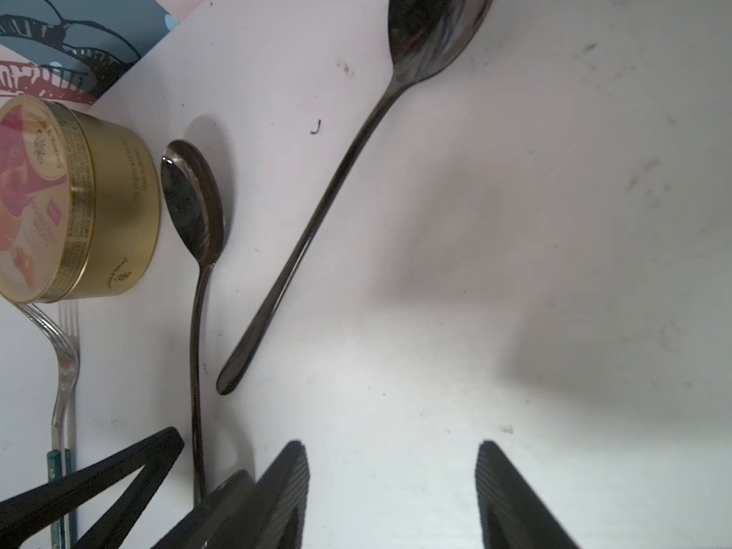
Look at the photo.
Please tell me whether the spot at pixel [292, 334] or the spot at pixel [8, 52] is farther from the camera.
The spot at pixel [8, 52] is further.
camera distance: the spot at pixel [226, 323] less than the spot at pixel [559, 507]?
No.
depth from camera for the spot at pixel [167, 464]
17.1 cm.
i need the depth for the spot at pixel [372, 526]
About 13.8 cm.
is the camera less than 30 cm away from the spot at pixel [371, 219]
Yes.
